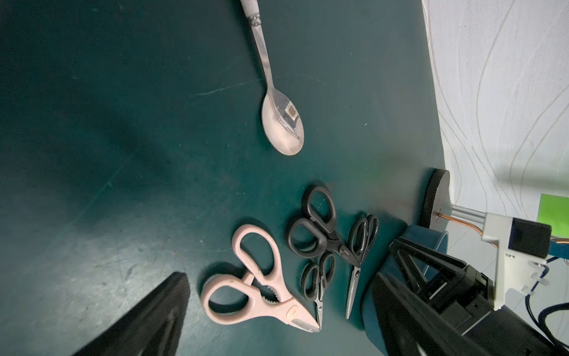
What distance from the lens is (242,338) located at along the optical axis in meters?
0.195

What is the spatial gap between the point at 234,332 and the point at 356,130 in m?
0.238

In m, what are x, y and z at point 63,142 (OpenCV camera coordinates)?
(-0.105, -0.016, 0.093)

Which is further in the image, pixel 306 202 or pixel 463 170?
pixel 463 170

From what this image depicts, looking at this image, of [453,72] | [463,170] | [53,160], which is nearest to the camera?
[53,160]

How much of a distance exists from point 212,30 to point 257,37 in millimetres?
29

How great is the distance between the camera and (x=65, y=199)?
9.7 cm

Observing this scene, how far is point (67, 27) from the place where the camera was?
0.282 feet

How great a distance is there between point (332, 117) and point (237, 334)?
0.221 metres

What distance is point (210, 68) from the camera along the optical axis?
127 mm

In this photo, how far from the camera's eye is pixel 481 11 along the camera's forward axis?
0.285 metres

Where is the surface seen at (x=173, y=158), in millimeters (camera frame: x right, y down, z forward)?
(-70, -12, 124)

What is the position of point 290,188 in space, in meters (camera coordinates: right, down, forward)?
(0.006, 0.010, 0.195)

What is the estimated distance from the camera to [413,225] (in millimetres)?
432

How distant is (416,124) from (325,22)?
0.924ft

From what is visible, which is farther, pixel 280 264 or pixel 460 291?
pixel 460 291

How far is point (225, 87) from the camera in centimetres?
13.5

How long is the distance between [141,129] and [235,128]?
0.057 metres

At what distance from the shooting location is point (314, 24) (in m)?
0.172

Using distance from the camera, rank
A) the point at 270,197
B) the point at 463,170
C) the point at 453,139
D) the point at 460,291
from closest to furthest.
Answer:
the point at 270,197
the point at 460,291
the point at 453,139
the point at 463,170

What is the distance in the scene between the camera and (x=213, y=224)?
0.495ft

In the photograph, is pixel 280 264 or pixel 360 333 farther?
pixel 360 333
